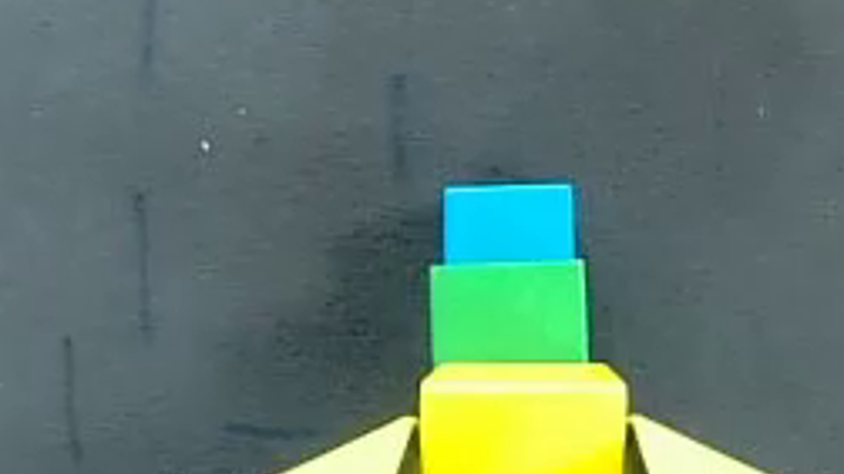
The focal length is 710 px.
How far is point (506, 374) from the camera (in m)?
0.115
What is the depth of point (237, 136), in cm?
20.1
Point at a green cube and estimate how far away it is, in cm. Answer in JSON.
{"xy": [492, 310], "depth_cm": 13.4}
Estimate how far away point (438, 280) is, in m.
0.136
